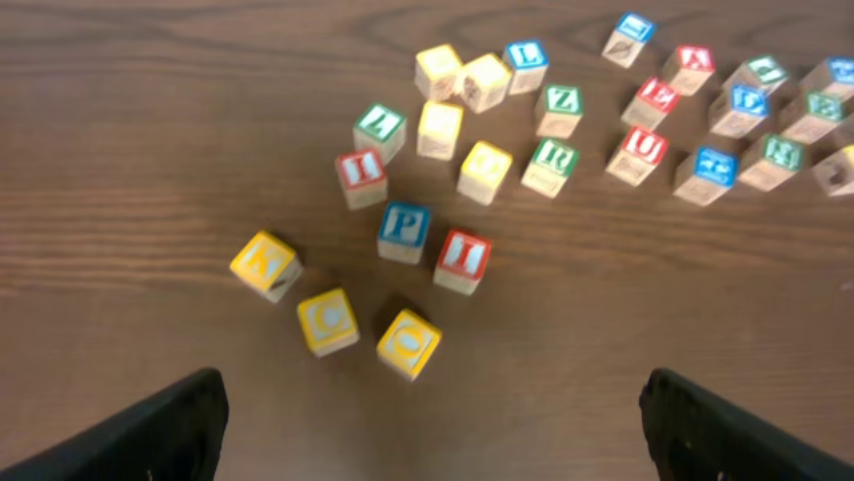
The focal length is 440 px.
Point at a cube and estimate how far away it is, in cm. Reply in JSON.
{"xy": [264, 265], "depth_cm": 27.7}
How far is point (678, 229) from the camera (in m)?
0.346
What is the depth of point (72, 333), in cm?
28.0
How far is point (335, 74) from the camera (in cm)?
38.5
